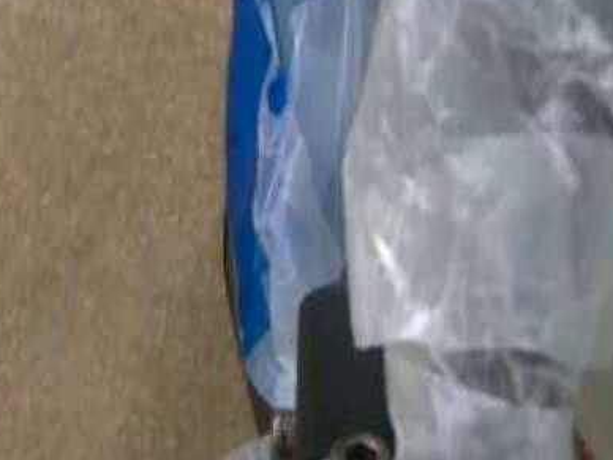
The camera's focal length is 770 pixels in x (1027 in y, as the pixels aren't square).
Is the distance from the camera to the spot at <67, 261> smaller than the distance from the camera to the spot at <297, 147>? (yes/no)
Answer: no
camera to the spot at <48, 150> distance pls
Tell me briefly.
Answer: The spot at <48, 150> is at a depth of 424 mm.
What distance separates the spot at <51, 359> from the camera? Answer in a sentence.
Answer: The camera's distance to the spot at <51, 359> comes out to 393 mm.
Compute the depth of the spot at <215, 185> in camera coordinates. Answer in a sentence.
Answer: From the look of it, the spot at <215, 185> is 448 mm from the camera.
Does the spot at <16, 35> lie beyond 190 mm of the camera? (yes/no)
Answer: yes
From the camera, how far is the spot at <160, 7>? Answer in a sentence.
Answer: From the lens, the spot at <160, 7> is about 471 mm away.
